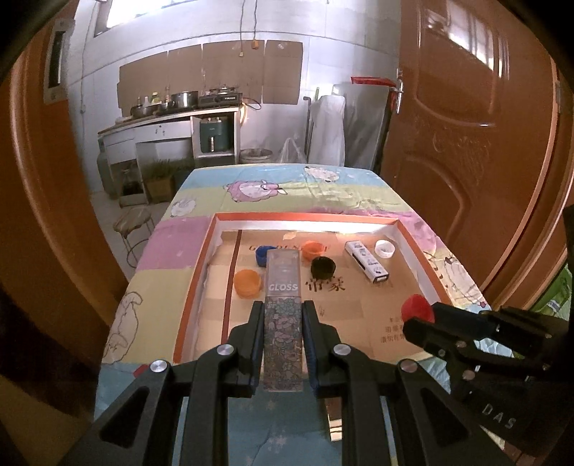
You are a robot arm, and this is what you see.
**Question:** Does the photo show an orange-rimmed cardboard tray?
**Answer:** yep

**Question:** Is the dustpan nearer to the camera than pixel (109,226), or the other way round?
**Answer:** can't see any dustpan

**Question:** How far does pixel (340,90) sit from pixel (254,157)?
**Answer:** roughly 107.3 cm

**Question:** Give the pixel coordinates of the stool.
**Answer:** (133,220)

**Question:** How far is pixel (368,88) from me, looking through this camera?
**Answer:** roughly 109.5 cm

